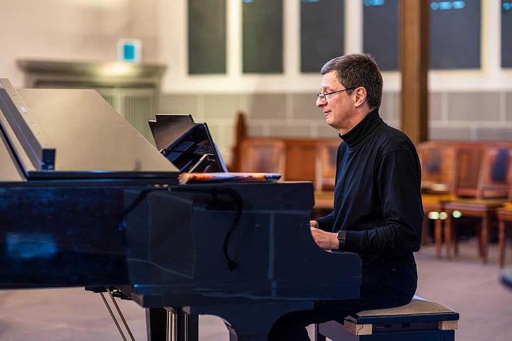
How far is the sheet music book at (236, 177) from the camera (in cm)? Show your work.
Edges: (178, 179), (281, 175)
Physical span ≈ 31.0 cm
Span in pixels = √((281 − 178)² + (179 − 175)²) = 103 px
Focal length ≈ 1380 px
Depth = focal length × physical span / span in pixels = 1380 × 31.0 / 103 = 415.3 cm
